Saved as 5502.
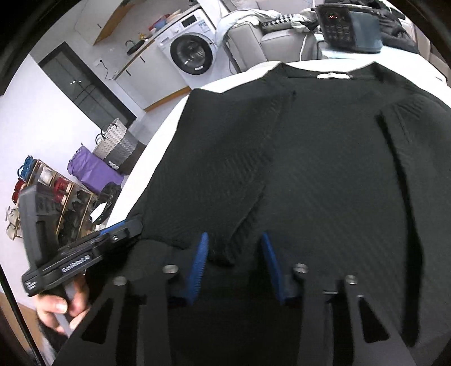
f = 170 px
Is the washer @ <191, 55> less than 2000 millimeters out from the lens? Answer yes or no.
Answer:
Yes.
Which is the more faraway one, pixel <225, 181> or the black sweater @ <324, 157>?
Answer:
Pixel <225, 181>.
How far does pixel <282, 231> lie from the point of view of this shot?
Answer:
114 millimeters.
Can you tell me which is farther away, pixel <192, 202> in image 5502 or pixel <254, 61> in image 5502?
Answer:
Pixel <254, 61> in image 5502.
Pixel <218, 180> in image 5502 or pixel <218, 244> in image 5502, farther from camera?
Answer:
Pixel <218, 180> in image 5502.
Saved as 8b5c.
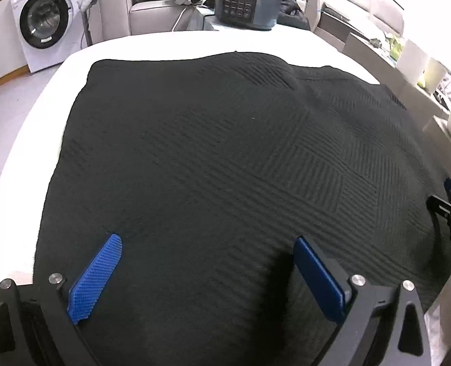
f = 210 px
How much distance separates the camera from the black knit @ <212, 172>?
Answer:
162 millimeters.
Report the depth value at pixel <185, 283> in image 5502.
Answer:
68 millimeters.
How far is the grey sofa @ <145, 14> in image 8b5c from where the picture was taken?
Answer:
1050 millimeters.
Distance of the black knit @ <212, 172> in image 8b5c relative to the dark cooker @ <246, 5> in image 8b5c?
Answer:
912 millimeters.
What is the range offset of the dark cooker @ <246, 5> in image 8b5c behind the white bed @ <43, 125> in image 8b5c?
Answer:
488 millimeters.
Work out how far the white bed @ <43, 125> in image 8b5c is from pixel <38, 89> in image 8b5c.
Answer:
1806 millimeters.
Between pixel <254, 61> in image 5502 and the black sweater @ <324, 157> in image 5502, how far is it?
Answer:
1376 millimeters.
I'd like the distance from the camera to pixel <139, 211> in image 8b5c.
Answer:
135 millimeters.
